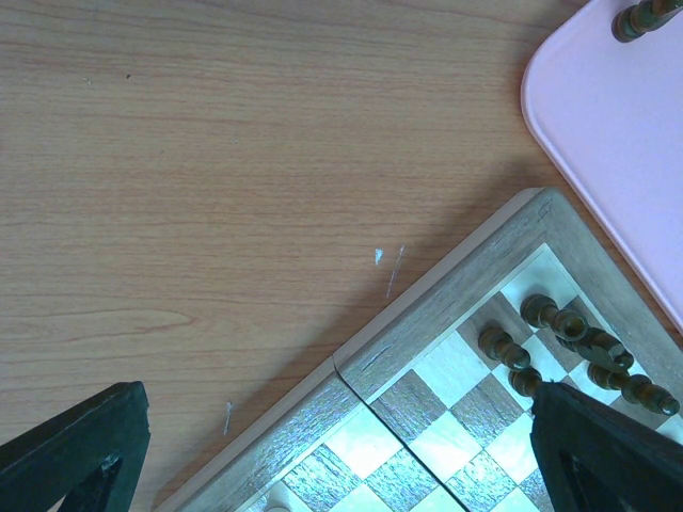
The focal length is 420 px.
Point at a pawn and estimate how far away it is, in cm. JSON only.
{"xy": [496, 344], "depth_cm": 20.1}
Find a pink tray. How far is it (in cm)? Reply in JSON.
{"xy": [601, 98], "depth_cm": 22.4}
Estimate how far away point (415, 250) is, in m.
0.229
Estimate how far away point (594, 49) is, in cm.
22.0
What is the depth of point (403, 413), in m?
0.212
